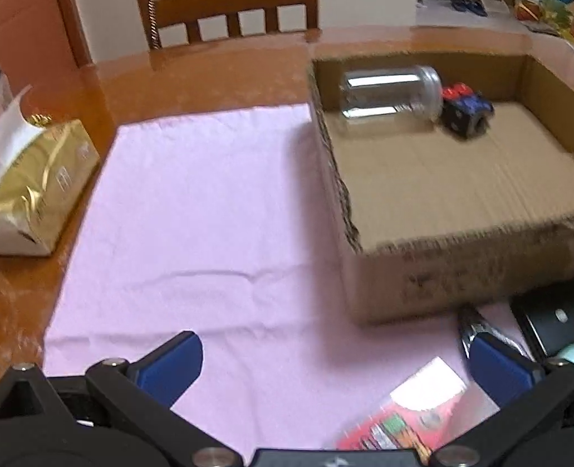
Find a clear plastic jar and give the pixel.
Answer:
(388,90)

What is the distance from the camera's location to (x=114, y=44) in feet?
6.433

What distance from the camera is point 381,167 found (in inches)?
13.36

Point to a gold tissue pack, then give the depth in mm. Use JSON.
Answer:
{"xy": [30, 191], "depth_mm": 309}

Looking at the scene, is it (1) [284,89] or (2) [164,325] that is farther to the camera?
(1) [284,89]

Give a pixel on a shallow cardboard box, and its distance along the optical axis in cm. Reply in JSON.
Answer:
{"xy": [501, 254], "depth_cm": 21.3}

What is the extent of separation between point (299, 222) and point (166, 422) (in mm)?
258

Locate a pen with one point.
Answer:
[474,326]

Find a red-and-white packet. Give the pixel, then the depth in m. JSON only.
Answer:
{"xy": [406, 412], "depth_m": 0.206}

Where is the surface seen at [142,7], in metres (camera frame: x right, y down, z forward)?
(-0.309, -0.457, 0.723)

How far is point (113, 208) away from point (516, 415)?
0.361m

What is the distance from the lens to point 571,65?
507 millimetres

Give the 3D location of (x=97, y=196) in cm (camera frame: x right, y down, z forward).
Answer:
(-18.5, -3.6, 37.3)

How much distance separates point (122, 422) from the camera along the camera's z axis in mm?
75

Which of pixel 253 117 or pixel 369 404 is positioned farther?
pixel 253 117

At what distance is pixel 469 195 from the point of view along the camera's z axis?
30.7cm

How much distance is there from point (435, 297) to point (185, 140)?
0.296 metres

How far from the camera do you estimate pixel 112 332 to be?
27.0cm

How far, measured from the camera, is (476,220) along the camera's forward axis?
11.39 inches

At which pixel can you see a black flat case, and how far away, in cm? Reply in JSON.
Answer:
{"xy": [560, 314], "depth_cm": 23.2}

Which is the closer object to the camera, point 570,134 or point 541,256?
point 541,256

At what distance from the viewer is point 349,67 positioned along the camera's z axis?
0.374 metres

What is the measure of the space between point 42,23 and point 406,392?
2.116 meters
